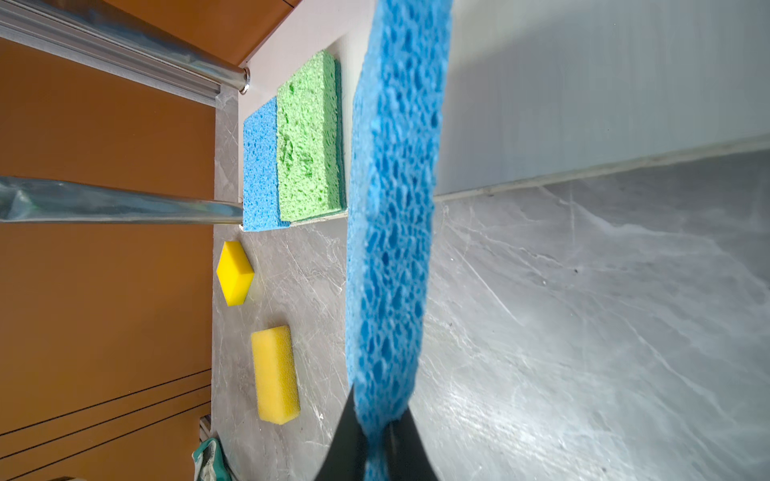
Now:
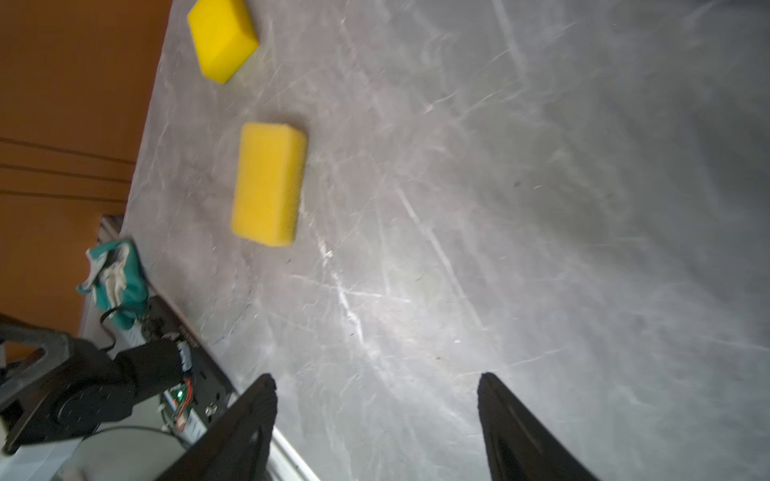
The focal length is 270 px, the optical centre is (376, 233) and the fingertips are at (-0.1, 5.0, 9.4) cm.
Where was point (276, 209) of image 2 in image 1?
[278, 392]
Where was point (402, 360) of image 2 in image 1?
out of view
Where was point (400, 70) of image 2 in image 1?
[321, 269]
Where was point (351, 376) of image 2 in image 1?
out of view
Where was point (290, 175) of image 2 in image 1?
[281, 362]
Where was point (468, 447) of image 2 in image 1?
out of view
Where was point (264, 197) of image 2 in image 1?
[270, 385]
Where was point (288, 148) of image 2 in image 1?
[274, 344]
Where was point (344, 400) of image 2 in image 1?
out of view
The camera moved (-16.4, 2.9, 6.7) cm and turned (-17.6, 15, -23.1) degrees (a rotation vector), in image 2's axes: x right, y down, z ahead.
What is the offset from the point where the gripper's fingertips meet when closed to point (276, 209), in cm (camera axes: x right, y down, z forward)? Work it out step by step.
In image 1: (278, 392)
Lens distortion: small
Corrected for the turn = (278, 392) rotated by (17.6, -15, 23.1) degrees = (161, 247)
Parallax in x = 161 - 276 = -115 px
Pixels from centre = 161 - 376 = -215 px
Depth = (focal length × move right - pixels from centre × move ahead) / parallax = (270 × (-16.4) - (-215) × 6.7) / (-115) = (-4428 - (-1440.5)) / (-115) = -2987.5 / (-115) = 26.0 cm
Right of the camera = (x - centre x) × depth / focal length = (276 - 376) × 26.0 / 270 = -9.6 cm
Down from the camera = (y - centre y) × depth / focal length = (209 - 233) × 26.0 / 270 = -2.3 cm
From the fingertips = (right, down, depth) - fingertips = (-9.6, -2.3, 26.0) - (-0.1, 5.0, 9.4) = (-9.5, -7.3, 16.6) cm
Would the fingertips close on that exact spot? no
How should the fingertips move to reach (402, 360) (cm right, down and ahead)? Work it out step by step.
In image 1: out of view, so can't triangulate
Estimated depth ≈ 23.4 cm
Right of the camera ≈ 2.3 cm
Down from the camera ≈ 10.4 cm
From the fingertips = (right, down, depth) - fingertips = (2.3, 10.4, 23.4) - (-0.1, 5.0, 9.4) = (2.4, 5.4, 14.0) cm
Would the fingertips close on that exact spot? no
